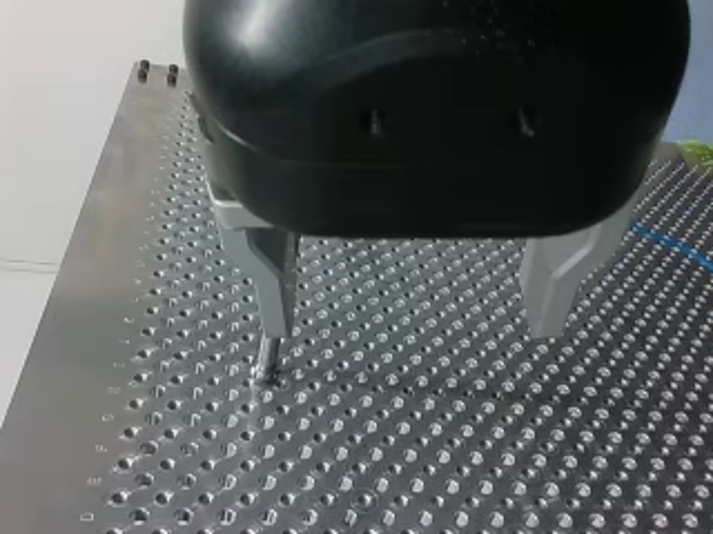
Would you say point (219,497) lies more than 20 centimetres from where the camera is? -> yes
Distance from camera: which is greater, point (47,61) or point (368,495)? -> point (47,61)
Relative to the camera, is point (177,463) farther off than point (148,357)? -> no
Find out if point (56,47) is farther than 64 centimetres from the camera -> yes
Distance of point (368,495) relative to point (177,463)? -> about 10.0 centimetres
